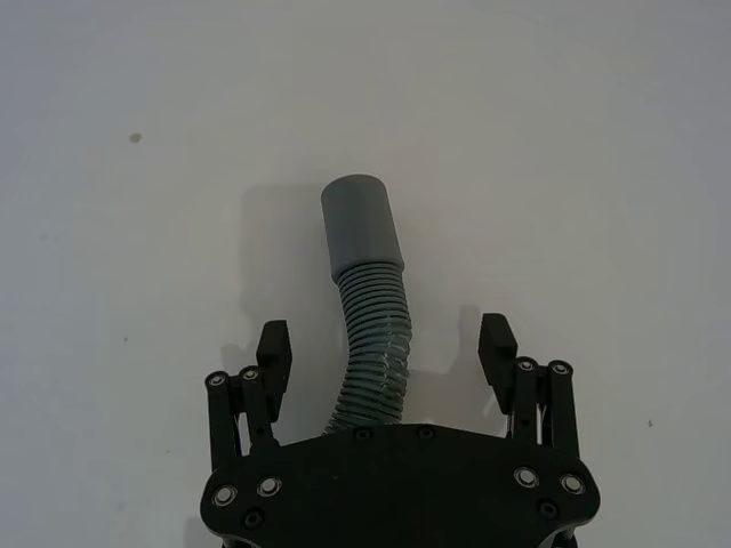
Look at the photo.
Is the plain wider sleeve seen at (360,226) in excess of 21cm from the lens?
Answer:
no
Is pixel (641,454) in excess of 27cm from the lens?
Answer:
no
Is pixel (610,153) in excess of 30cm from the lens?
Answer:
no
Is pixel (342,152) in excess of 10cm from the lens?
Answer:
yes
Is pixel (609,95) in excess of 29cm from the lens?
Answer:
no
